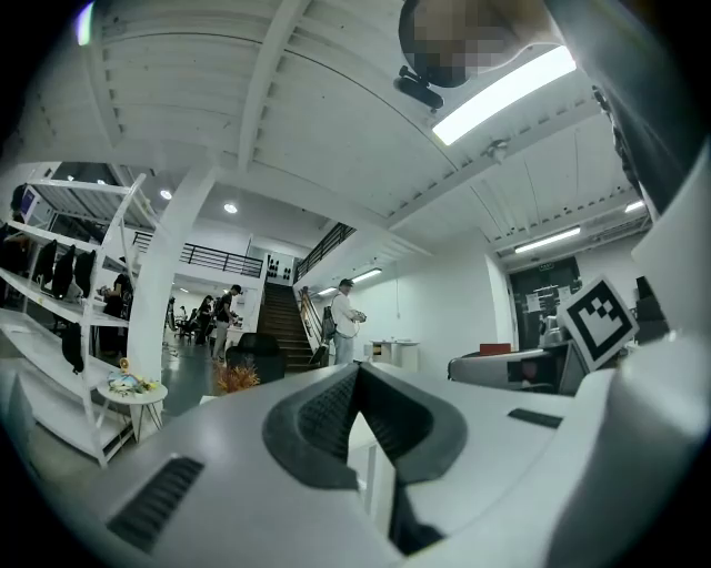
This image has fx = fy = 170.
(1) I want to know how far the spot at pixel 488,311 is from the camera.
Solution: ~220 cm
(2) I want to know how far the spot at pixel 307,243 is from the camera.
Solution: ~724 cm
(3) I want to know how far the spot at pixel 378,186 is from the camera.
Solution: ~192 cm
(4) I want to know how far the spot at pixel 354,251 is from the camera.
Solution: ~324 cm
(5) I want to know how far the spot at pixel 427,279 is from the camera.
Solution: ~326 cm
